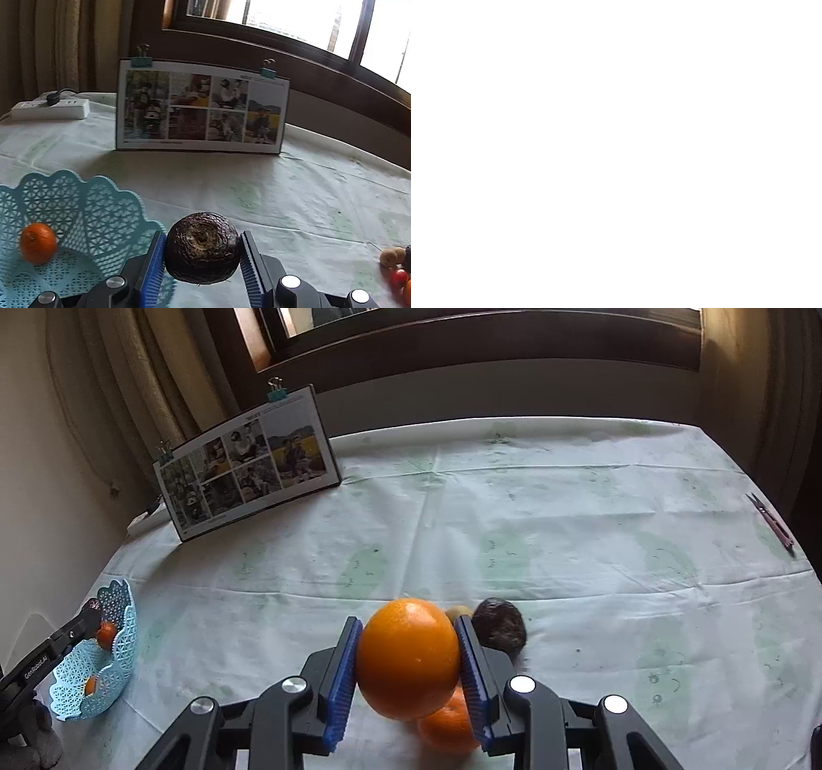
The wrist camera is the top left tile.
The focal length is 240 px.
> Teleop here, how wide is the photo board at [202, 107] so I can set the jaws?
5.6 inches or so.
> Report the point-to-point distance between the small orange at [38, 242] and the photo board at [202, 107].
Close to 11.8 inches.
